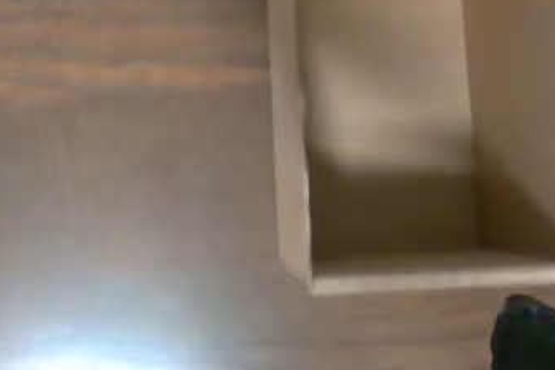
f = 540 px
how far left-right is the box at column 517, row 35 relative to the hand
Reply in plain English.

It comes to 6.2 inches right.

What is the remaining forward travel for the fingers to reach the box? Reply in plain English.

The box: 8.7 inches.

